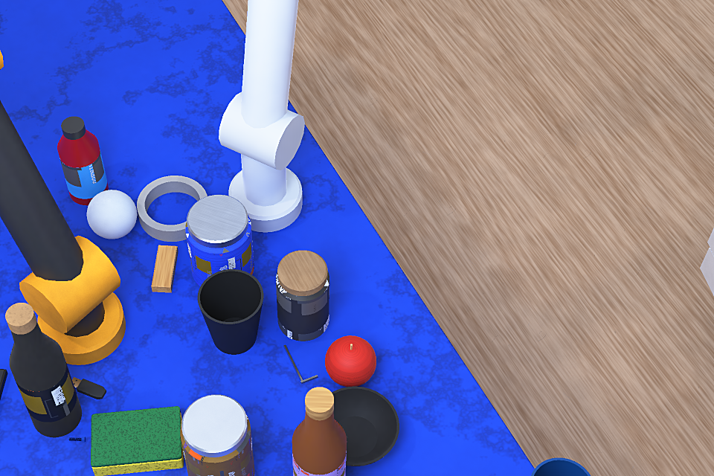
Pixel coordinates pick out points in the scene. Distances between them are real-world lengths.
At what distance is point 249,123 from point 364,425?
0.403 metres

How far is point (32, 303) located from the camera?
1448 millimetres

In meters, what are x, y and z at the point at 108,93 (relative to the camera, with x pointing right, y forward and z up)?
(-0.372, 1.783, 0.217)

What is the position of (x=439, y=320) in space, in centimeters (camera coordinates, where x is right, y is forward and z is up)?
(16.3, 235.4, -16.3)

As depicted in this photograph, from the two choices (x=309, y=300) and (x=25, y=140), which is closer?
(x=309, y=300)

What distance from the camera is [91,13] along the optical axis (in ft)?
6.181

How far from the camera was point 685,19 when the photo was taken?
288.2 cm

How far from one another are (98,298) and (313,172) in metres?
0.400

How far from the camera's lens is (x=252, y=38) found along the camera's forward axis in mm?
1417

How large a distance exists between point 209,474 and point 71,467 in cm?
19.9

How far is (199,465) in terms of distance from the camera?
4.331 ft

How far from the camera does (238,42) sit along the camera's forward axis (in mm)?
1855

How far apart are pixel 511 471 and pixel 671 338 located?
3.312 feet

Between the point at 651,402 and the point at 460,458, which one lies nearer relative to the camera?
the point at 460,458

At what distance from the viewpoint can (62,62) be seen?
5.967ft

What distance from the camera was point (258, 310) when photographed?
1454mm
